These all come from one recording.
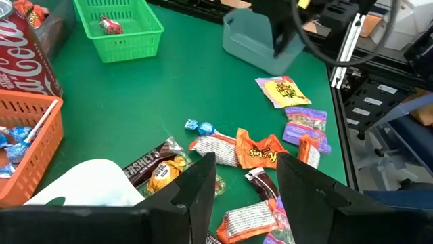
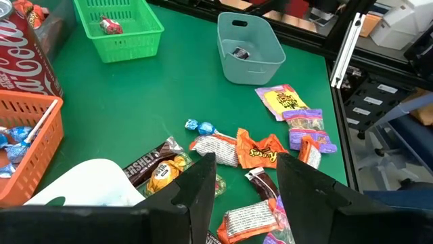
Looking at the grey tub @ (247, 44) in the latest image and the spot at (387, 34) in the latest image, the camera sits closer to the grey tub @ (247, 44) in the latest image.
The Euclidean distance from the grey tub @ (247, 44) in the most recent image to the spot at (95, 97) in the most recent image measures 32 cm.
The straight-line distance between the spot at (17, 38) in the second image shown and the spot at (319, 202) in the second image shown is 28 cm.
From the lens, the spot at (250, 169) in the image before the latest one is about 29 cm away.
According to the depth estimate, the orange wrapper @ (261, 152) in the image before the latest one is 29 cm from the camera.
